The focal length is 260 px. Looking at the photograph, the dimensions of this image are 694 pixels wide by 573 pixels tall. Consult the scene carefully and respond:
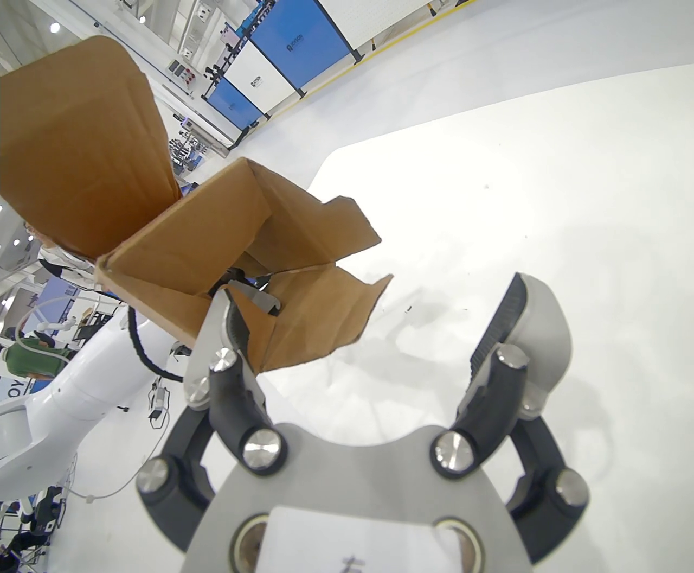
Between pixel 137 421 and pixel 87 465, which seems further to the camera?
pixel 87 465

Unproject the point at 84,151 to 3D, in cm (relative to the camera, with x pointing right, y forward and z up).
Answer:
(-12.1, 10.4, 5.6)

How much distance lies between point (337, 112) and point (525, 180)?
3243 millimetres

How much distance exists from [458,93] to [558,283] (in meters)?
2.002

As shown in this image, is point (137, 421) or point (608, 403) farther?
point (137, 421)

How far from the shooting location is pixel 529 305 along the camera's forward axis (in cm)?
8.1

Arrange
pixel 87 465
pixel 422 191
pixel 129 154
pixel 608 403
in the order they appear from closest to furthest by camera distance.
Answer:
pixel 129 154 < pixel 608 403 < pixel 422 191 < pixel 87 465

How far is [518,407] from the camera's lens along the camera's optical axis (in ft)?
0.216

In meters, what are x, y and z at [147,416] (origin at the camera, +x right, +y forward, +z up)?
(-2.230, 2.612, -1.484)

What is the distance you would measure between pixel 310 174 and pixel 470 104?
1547 millimetres

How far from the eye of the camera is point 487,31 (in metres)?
1.890

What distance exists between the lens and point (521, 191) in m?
0.342

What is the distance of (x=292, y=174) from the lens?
295.5cm

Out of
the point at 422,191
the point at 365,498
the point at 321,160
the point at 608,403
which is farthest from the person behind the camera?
the point at 321,160

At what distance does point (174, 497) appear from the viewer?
0.058 metres

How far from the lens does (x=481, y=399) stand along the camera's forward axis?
0.068 meters

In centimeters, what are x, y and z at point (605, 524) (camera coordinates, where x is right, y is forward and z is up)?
(18.4, 17.3, -18.4)

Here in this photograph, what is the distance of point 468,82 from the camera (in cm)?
173.4

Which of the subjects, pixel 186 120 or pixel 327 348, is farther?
pixel 186 120

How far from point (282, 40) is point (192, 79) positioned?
2.358 m

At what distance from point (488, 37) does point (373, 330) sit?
2561 mm

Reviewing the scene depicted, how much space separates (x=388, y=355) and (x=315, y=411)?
0.469 feet
